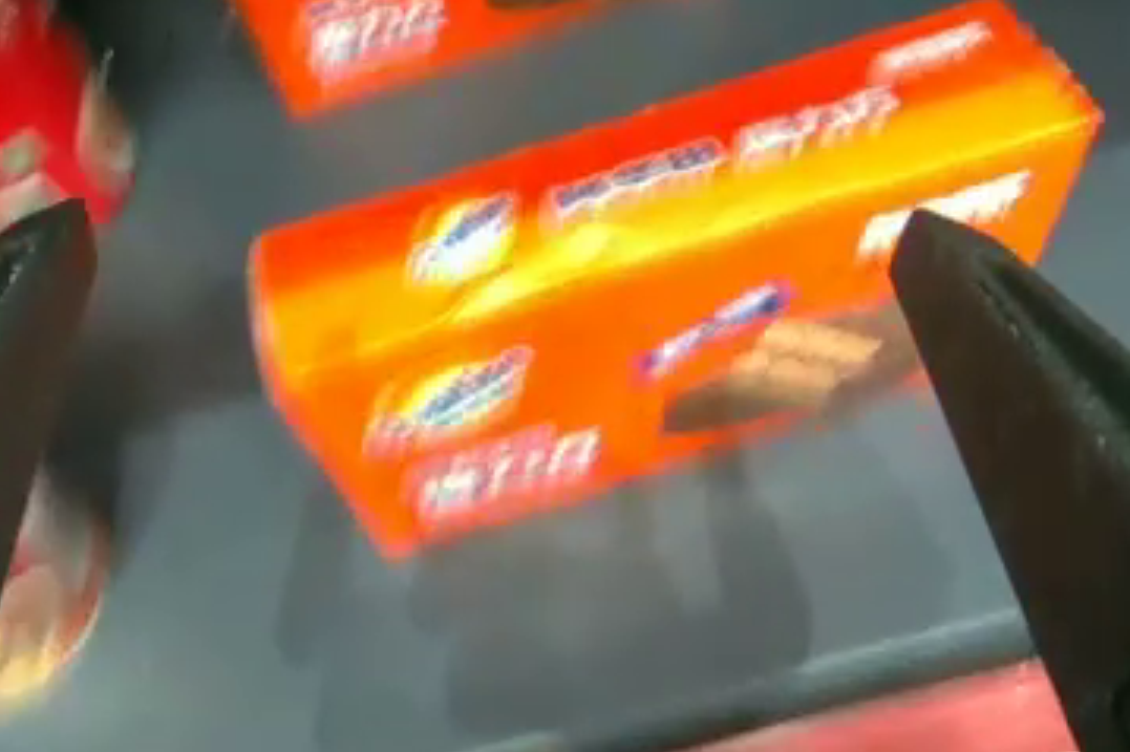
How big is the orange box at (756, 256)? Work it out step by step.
Actual size ~ 17.6 cm
Endpoints: (283, 412), (1085, 149)
Size in pixels = sqrt((1085 - 283)**2 + (412 - 149)**2) = 844 px
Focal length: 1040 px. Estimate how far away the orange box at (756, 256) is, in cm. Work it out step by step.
Depth = focal length * actual size / size in pixels = 1040 * 17.6 / 844 = 21.7 cm
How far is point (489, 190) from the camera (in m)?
0.22
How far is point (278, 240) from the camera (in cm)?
23.3
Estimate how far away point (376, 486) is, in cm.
26.1
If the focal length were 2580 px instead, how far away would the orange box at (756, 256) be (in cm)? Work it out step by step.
Depth = focal length * actual size / size in pixels = 2580 * 17.6 / 844 = 53.8 cm
